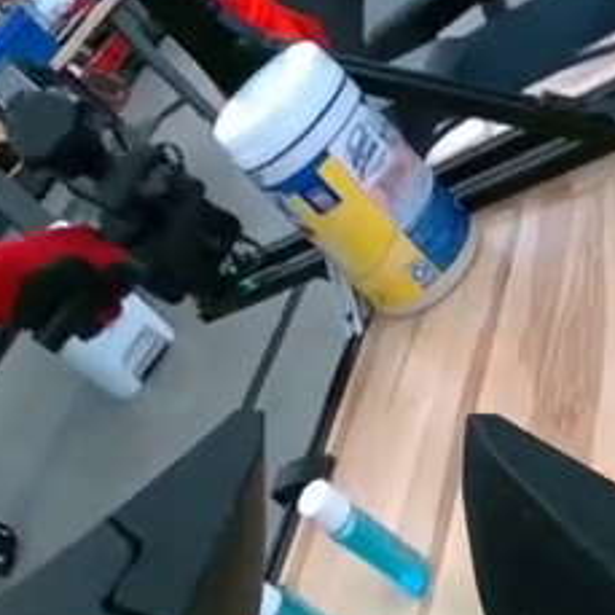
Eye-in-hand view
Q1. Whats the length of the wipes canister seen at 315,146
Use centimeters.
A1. 22.3

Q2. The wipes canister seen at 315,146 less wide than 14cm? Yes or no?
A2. Yes.

